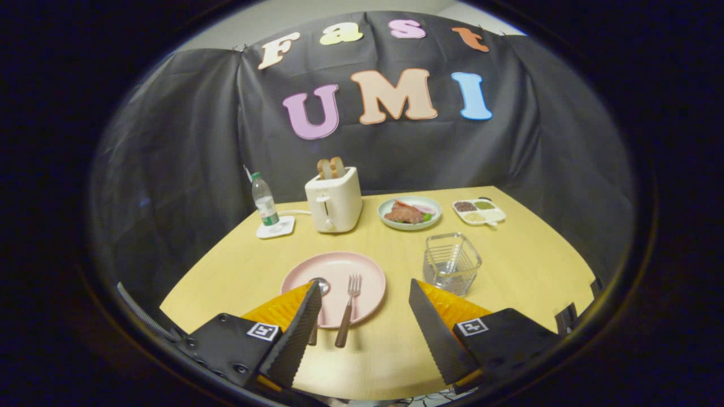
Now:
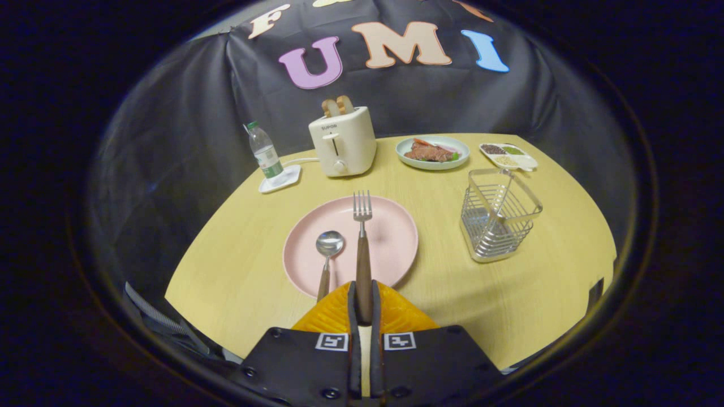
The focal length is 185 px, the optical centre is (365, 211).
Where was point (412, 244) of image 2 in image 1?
[380, 292]
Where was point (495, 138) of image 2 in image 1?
[470, 192]
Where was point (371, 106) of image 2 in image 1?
[361, 163]
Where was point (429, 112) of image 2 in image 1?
[412, 169]
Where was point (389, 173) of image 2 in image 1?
[370, 232]
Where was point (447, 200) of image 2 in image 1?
[415, 256]
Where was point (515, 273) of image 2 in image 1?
hidden
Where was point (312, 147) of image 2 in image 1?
[306, 200]
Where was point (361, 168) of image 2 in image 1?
[347, 227]
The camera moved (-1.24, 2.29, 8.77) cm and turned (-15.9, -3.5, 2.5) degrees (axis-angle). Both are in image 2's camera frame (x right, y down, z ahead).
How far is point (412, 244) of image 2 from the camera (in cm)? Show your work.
Match in image 1: (380, 292)
Lens distortion: too large to triangulate
Depth by eye ~ 24.9 cm
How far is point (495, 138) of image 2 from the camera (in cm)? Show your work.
Match in image 1: (470, 192)
Lens distortion: too large to triangulate
Depth by eye ~ 55.6 cm
